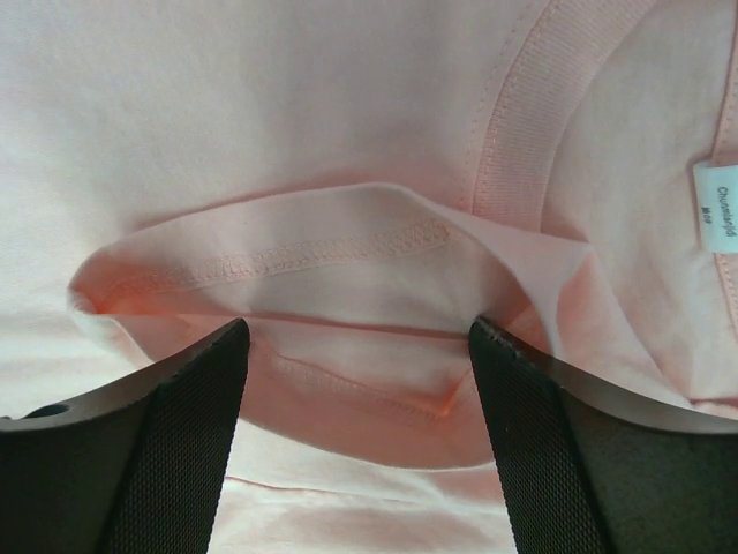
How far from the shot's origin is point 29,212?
14.8 centimetres

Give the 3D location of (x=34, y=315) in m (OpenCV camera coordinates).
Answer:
(-0.127, 0.016, 0.170)

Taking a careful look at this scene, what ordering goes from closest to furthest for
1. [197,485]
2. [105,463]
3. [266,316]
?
[105,463], [197,485], [266,316]

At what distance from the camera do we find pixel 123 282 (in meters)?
0.148

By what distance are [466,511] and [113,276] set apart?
17.0 centimetres

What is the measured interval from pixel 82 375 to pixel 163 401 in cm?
12.4

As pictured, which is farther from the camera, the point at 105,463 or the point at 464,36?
the point at 464,36

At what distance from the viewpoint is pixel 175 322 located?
0.150 metres

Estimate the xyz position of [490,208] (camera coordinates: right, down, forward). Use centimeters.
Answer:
(3.7, -1.9, 12.9)

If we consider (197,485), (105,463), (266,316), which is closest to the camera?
(105,463)

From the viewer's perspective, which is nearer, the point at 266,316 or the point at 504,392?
the point at 504,392

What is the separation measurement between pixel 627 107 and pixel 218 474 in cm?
14.3

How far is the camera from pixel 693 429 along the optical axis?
0.198ft

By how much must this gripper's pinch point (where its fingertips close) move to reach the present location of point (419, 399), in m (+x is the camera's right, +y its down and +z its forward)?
(0.020, 0.023, 0.008)

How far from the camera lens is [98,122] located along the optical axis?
13.1cm

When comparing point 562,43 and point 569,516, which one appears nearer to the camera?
point 569,516

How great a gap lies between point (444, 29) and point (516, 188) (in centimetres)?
4.6

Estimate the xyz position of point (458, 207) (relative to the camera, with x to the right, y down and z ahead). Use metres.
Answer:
(0.028, -0.020, 0.130)

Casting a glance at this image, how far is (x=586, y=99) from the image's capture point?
0.113m

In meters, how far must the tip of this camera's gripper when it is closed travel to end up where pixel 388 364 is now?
0.013

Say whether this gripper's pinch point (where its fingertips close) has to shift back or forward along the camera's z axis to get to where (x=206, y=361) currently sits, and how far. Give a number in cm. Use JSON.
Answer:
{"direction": "back", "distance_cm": 3.9}

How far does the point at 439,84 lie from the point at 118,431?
105mm

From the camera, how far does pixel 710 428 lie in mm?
61

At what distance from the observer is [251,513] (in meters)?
0.218

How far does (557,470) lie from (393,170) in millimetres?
85

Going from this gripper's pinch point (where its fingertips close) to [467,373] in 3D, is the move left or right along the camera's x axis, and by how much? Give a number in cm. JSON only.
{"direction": "right", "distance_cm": 3.6}

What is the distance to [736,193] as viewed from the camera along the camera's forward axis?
115 millimetres
